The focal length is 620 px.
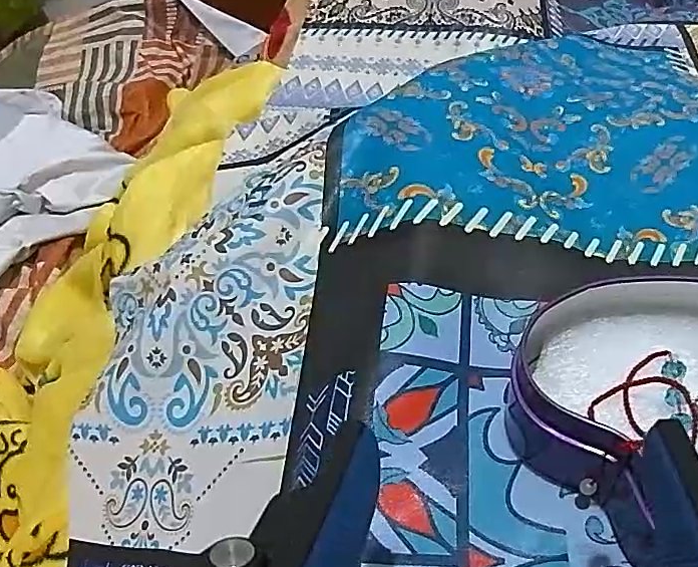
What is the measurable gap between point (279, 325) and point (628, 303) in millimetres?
134

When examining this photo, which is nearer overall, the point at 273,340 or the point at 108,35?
the point at 273,340

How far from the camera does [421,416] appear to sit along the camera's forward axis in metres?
0.194

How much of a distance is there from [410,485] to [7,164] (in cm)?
65.6

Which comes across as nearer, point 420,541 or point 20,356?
point 420,541

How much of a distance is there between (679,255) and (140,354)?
0.764 ft

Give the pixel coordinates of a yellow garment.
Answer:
(0, 518)

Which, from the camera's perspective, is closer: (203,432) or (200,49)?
(203,432)

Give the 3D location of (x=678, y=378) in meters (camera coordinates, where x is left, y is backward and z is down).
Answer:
(-0.099, -0.167, 0.030)

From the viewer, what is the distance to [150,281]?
0.881 ft

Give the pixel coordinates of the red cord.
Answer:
(631, 383)

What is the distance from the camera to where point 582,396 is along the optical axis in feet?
0.561

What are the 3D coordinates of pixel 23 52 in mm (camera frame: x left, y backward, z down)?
(579, -894, -373)

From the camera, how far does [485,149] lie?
26.7 cm

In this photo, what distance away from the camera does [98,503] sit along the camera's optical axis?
0.237 metres

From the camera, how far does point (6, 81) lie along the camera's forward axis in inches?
34.09

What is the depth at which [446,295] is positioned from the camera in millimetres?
218

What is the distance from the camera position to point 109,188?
57.9cm

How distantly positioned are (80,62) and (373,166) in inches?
30.86
